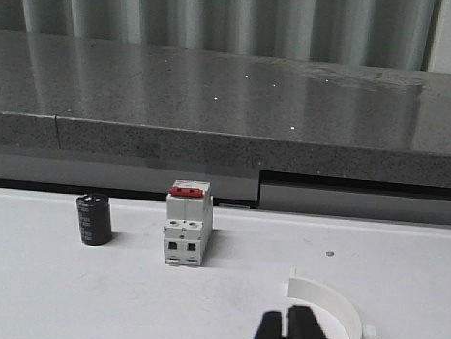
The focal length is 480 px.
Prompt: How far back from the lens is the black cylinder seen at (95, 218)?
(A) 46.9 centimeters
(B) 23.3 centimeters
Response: (A)

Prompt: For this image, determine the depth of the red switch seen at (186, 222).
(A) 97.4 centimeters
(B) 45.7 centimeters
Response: (B)

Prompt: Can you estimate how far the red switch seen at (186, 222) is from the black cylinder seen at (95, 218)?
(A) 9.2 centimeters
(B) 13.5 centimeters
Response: (A)

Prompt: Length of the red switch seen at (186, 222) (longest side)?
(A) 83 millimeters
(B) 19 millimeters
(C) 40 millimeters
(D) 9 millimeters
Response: (A)

